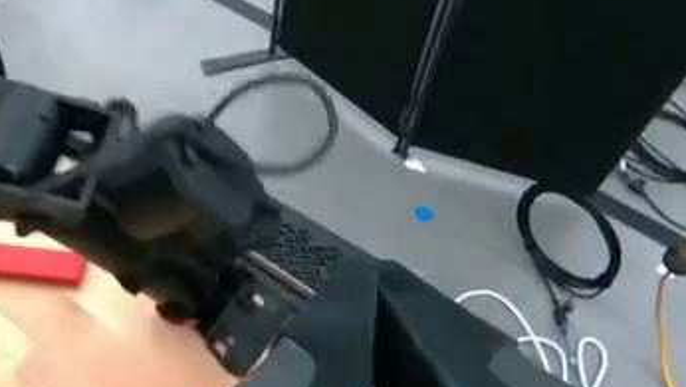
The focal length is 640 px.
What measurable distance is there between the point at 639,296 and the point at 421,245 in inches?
23.17

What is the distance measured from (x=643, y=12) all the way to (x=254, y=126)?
1.039 metres

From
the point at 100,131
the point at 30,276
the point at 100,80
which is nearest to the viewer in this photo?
the point at 100,131

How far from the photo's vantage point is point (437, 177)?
1.847 m

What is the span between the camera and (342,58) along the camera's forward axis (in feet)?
6.042

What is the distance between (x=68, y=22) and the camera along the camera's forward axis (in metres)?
2.020

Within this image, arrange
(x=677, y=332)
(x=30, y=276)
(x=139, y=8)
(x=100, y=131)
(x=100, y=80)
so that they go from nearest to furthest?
(x=100, y=131), (x=30, y=276), (x=677, y=332), (x=100, y=80), (x=139, y=8)

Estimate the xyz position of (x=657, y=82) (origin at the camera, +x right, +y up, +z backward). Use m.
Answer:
(0.711, 0.253, -1.470)

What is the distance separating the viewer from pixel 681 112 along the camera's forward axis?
7.013ft

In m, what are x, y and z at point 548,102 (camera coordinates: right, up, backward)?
(0.508, 0.228, -1.607)

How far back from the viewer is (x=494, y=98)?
1.642 meters

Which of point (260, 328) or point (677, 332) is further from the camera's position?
point (677, 332)

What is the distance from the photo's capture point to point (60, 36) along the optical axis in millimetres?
1980

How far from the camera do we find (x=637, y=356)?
1621 mm

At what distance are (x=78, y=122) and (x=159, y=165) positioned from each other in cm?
8.4

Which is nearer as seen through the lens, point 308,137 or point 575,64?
point 575,64

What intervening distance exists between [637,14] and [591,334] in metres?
0.777

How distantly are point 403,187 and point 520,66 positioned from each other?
468 mm

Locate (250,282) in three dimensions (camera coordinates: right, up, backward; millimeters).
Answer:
(-63, -61, -437)

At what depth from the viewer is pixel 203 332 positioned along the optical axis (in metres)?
0.428

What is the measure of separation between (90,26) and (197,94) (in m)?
0.462

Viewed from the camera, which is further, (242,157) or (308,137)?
(308,137)

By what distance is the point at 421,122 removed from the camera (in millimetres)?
1782
